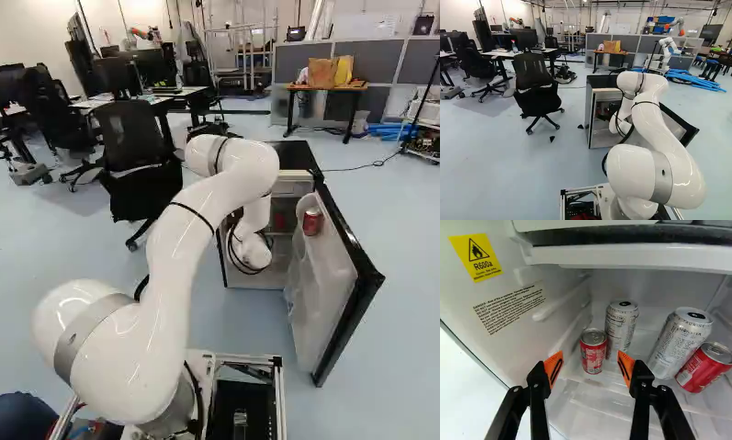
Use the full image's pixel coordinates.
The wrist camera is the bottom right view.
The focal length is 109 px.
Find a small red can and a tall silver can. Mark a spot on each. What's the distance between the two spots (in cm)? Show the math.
Small red can: pixel (593, 353), depth ~ 22.0 cm
Tall silver can: pixel (620, 327), depth ~ 21.6 cm
Offset in the image plane ~ 7.5 cm
Depth offset = 22.0 - 21.6 = 0.4 cm
Total distance = sqrt(offset in the image plane**2 + depth offset**2) = sqrt(7.5**2 + 0.4**2) = 7.5 cm
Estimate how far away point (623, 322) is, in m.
0.208
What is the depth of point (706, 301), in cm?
31.6
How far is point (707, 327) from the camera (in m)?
0.161
